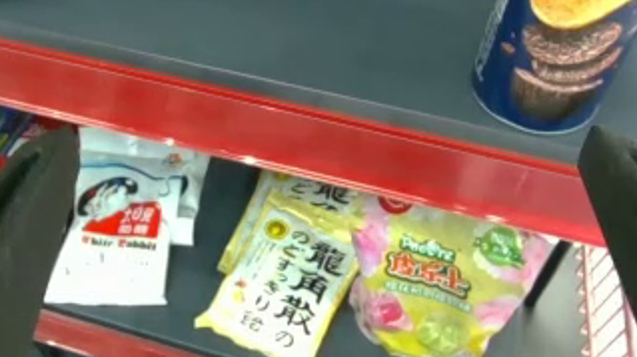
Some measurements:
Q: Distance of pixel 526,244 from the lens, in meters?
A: about 0.573 m
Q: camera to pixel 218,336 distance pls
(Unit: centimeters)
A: about 70.6 cm
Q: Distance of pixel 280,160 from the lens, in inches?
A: about 14.3 in
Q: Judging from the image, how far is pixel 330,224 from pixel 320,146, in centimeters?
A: about 42.6 cm
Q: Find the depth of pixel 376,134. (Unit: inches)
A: about 13.5 in
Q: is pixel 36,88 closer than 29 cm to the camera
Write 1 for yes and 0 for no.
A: 0
